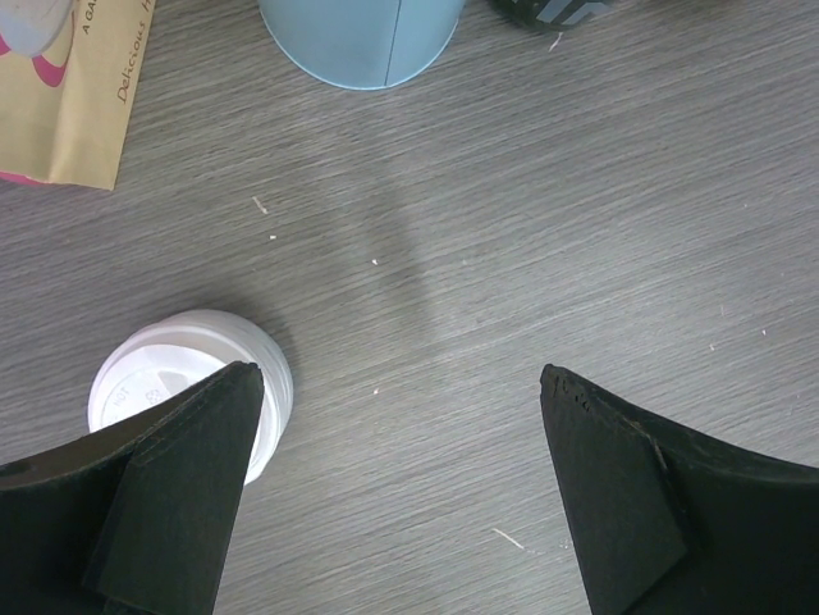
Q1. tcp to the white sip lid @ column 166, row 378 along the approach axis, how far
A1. Something like 4.1 cm.

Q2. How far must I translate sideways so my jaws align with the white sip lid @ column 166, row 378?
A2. Roughly 10.8 cm to the left.

